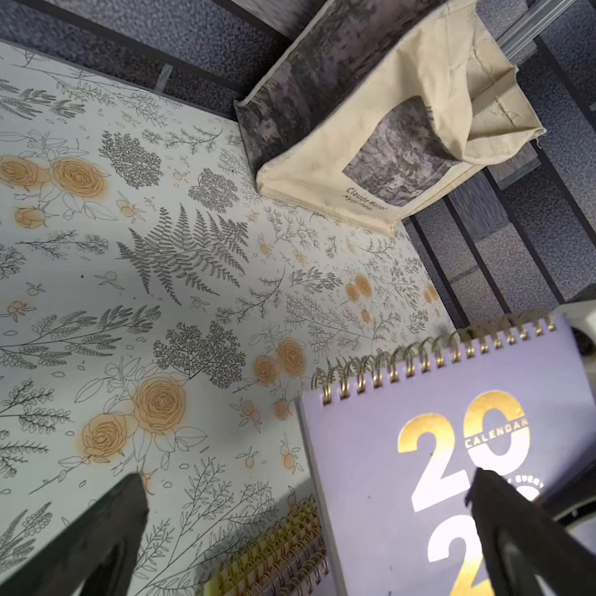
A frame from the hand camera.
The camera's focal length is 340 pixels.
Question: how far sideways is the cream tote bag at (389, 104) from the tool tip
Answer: Close to 10.6 cm to the right.

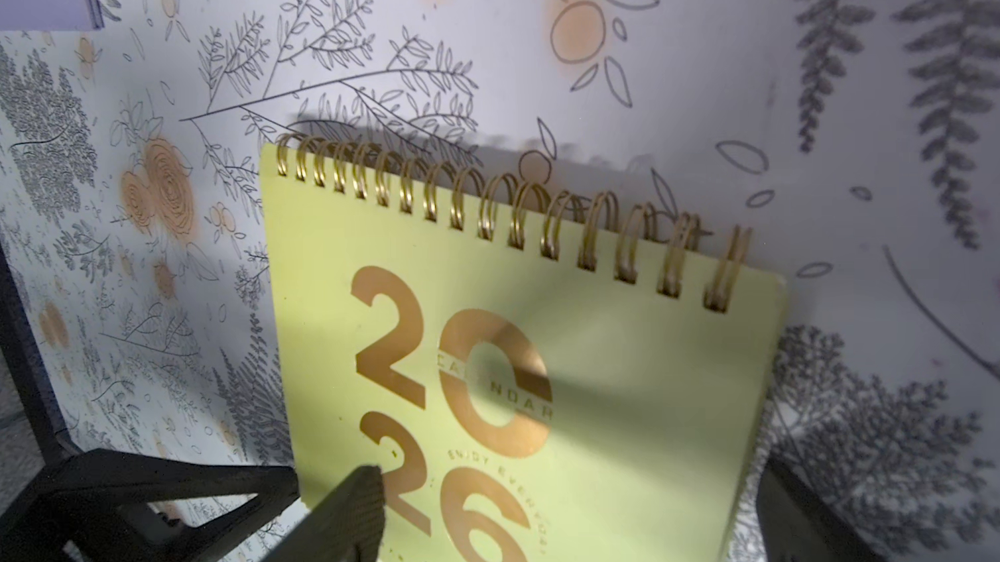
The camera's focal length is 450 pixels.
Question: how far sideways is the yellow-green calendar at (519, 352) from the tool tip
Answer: Close to 1.1 cm to the left.

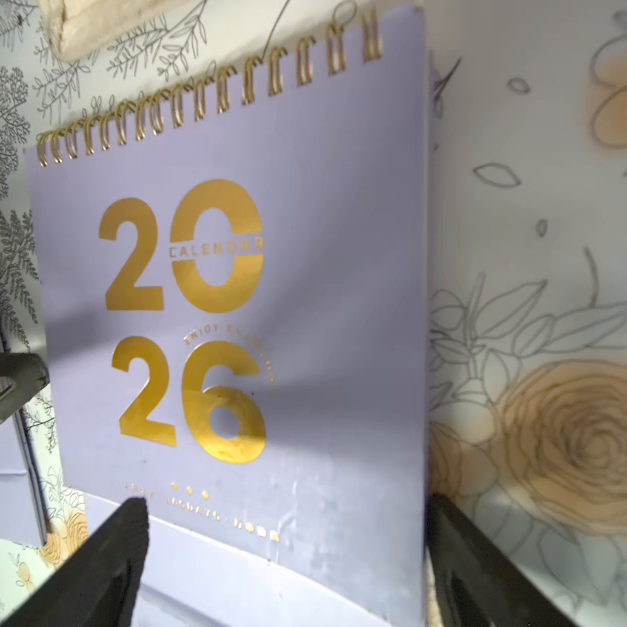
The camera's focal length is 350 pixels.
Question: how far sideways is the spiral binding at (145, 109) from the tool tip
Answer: Close to 4.9 cm to the left.

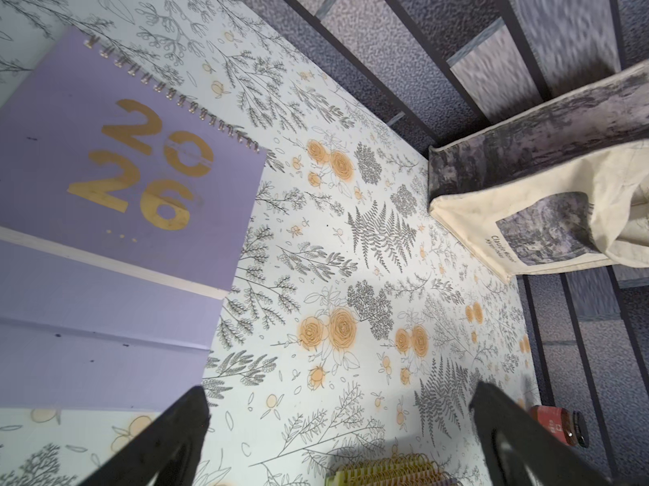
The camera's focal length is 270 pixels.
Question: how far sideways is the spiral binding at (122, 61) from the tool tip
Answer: Close to 16.3 cm to the left.

